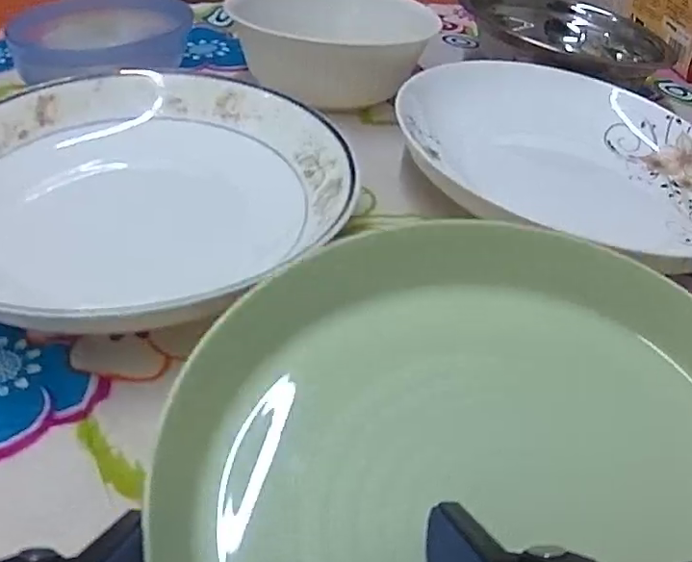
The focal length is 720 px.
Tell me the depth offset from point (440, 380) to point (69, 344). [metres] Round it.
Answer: approximately 0.04 m
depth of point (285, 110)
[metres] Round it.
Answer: approximately 0.31 m
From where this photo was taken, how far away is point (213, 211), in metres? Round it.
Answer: approximately 0.29 m
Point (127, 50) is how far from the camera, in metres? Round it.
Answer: approximately 0.32 m
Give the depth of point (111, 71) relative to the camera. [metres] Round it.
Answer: approximately 0.32 m
